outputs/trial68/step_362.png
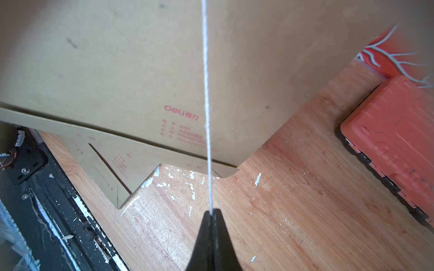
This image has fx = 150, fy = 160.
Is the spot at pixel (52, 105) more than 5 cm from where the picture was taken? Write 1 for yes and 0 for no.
1
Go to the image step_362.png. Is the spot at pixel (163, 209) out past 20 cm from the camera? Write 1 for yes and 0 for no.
1
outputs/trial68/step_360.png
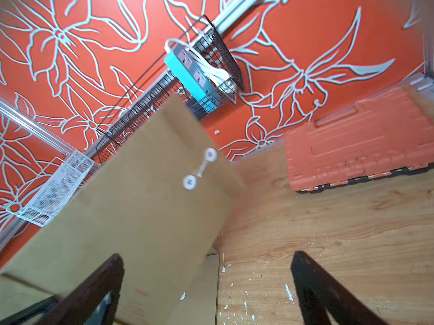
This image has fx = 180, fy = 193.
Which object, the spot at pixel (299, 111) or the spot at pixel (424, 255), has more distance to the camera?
the spot at pixel (299, 111)
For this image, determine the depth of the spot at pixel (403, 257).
around 24.2 cm
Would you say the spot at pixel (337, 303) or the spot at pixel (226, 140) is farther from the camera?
the spot at pixel (226, 140)
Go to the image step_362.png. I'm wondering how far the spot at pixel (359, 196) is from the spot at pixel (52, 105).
around 50.4 cm
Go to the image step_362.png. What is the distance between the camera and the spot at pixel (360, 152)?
around 32.3 cm
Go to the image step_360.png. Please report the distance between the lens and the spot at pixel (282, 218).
around 36.7 cm
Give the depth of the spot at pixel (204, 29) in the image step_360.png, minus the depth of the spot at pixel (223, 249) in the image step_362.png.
37.6 cm
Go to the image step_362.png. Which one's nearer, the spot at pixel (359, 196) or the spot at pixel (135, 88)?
the spot at pixel (135, 88)
